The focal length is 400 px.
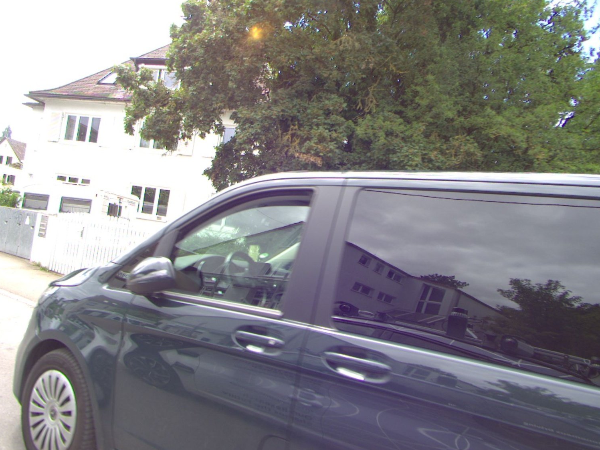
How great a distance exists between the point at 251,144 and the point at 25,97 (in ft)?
61.7

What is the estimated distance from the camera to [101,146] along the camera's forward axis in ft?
60.4

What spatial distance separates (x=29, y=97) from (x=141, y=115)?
16.3 meters

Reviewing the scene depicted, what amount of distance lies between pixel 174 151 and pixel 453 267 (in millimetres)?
7396

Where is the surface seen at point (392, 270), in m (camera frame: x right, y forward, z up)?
(0.36, 1.58, -0.18)

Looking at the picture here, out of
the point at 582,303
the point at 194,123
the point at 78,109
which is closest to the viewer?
the point at 582,303

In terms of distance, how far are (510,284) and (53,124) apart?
22469 mm

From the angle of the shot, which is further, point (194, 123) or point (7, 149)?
point (7, 149)

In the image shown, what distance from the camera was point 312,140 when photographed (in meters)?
6.05

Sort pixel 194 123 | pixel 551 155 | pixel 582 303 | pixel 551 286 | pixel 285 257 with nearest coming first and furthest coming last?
pixel 582 303
pixel 551 286
pixel 285 257
pixel 551 155
pixel 194 123

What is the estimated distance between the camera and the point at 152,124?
7240mm

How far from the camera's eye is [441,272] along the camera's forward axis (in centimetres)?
140

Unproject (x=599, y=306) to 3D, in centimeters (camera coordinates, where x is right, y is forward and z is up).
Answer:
(90, 122, -24)

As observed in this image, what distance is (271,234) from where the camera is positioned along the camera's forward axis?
11.0ft

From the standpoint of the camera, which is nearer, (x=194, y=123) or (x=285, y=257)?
(x=285, y=257)

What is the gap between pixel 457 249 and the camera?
4.44 feet

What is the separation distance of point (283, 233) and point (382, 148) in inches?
131

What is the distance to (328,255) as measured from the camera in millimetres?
1551

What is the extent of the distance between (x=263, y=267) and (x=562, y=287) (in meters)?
2.58

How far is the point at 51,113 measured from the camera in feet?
63.1

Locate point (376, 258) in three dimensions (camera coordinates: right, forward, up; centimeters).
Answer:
(28, 148, -12)

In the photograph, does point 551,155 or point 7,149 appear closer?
point 551,155

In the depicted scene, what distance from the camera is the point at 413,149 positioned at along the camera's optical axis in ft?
19.1
